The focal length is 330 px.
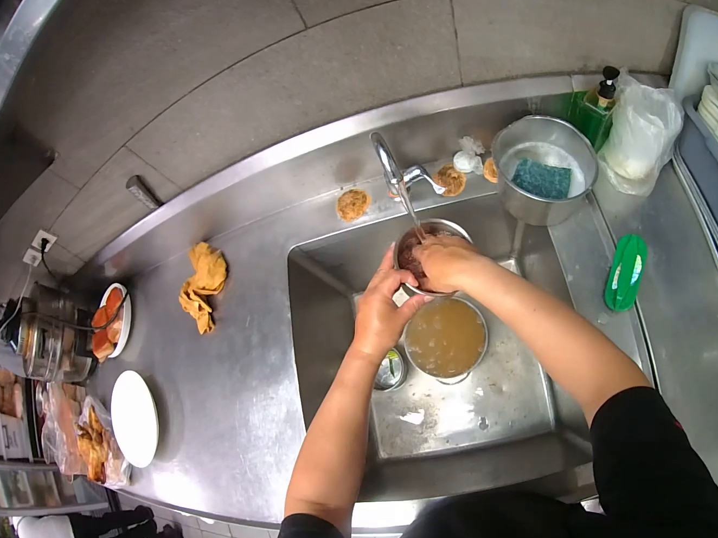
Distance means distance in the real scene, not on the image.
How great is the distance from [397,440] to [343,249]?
533 millimetres

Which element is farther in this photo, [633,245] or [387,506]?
[387,506]

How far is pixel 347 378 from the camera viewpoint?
1.376 feet

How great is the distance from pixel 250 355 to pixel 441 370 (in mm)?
435

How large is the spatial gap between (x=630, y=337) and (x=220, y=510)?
892mm

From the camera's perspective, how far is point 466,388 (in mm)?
812

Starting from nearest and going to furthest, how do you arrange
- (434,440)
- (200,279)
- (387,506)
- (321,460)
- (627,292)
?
(321,460) → (627,292) → (200,279) → (434,440) → (387,506)

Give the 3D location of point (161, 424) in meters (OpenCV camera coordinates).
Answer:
(-0.537, 0.377, 0.689)

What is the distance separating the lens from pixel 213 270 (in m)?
0.733

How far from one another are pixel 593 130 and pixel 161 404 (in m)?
1.123

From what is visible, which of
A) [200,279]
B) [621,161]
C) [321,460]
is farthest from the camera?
[200,279]

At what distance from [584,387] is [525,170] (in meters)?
0.378

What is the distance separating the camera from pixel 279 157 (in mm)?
594

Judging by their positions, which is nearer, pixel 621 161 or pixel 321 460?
pixel 321 460

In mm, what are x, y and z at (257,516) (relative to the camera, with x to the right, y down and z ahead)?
(-241, 496, 529)

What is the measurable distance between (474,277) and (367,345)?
6.63 inches

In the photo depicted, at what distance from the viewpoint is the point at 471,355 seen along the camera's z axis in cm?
74.0

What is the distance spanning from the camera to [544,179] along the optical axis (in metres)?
0.489

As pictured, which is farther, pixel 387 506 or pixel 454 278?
pixel 387 506

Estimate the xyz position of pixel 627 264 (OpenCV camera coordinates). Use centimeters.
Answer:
(40.8, -1.5, 39.2)

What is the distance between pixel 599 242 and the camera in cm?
47.6

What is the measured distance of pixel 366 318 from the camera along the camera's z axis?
0.454 meters

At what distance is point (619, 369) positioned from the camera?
25.7 cm
